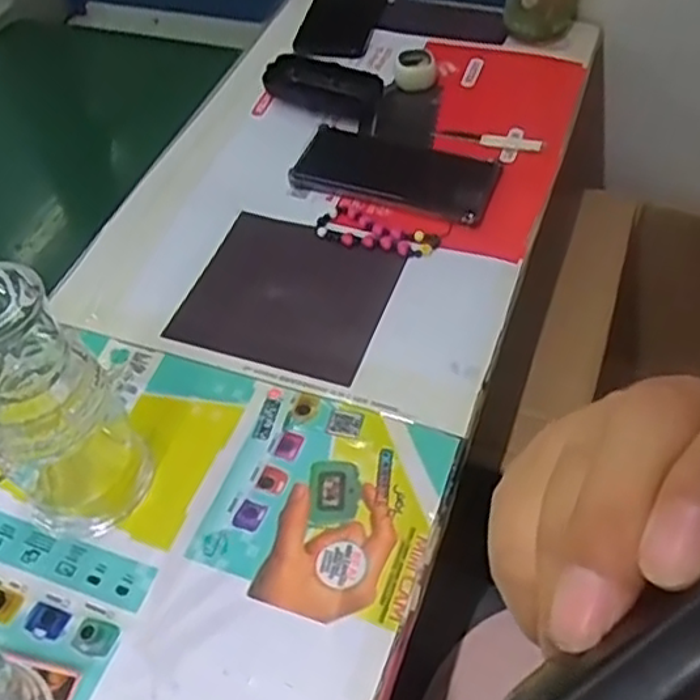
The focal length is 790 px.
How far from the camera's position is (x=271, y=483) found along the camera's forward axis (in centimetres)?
49.6

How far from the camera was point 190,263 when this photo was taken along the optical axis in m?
0.631

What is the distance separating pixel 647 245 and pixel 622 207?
0.056 metres

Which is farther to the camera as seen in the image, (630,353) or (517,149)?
(630,353)

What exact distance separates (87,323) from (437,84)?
15.20 inches

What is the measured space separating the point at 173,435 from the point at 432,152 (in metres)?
0.331

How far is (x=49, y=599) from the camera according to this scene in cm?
45.7

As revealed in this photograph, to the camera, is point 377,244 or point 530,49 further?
point 530,49

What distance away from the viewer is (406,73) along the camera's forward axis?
73.3 centimetres

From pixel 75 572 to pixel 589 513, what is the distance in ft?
1.288

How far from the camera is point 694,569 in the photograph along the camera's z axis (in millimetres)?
133

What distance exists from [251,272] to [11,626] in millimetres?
306

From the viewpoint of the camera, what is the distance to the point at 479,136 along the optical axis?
0.691 m

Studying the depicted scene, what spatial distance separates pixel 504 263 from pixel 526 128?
0.156 metres

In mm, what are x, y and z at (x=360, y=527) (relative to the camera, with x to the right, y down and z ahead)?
(6, 107, 473)

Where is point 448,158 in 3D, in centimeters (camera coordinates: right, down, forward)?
(8.4, -16.4, 67.5)

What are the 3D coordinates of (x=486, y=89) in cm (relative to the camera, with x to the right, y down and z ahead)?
(12.7, -24.3, 73.1)

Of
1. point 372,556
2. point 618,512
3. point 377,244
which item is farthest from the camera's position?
point 377,244

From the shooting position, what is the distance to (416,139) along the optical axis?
0.684m

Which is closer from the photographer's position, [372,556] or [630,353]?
[372,556]

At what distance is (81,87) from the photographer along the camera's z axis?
93.1 centimetres

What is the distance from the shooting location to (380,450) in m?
0.506

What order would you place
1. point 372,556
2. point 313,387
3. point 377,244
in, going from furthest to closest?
point 377,244, point 313,387, point 372,556
